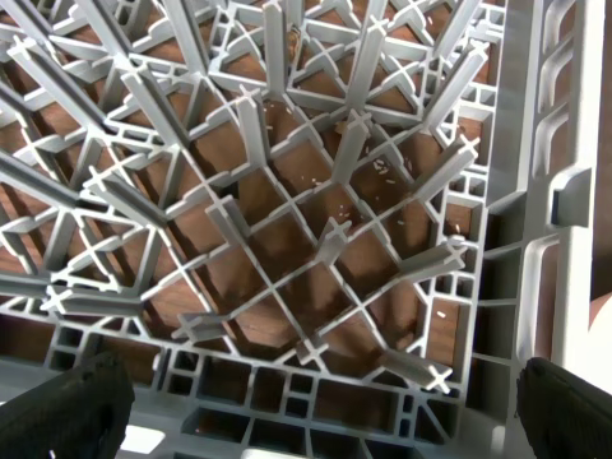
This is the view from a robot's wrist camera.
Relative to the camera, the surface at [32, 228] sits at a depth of 10.4 inches.
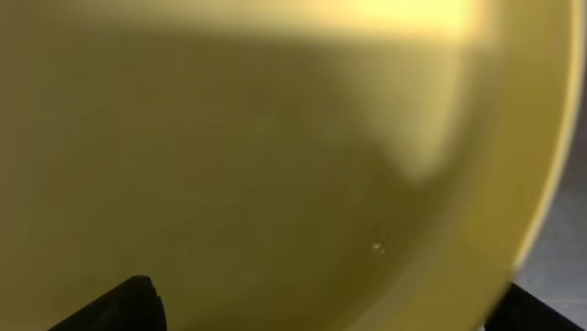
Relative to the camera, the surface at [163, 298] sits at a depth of 4.2 inches.
